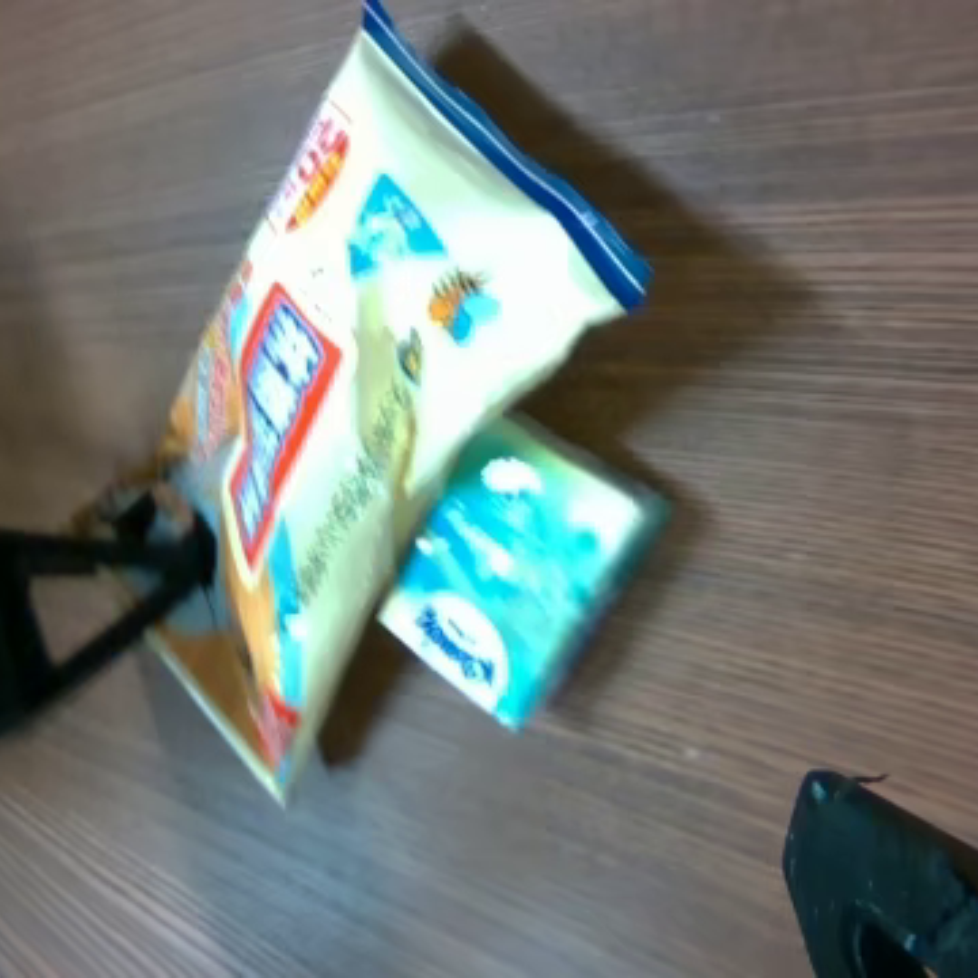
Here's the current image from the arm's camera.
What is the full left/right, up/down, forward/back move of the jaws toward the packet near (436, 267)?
1.8 cm to the right / 2.8 cm up / 16.0 cm forward

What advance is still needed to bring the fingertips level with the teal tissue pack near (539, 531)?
13.6 cm

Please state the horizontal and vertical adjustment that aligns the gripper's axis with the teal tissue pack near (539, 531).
4.6 cm to the right / 3.6 cm down

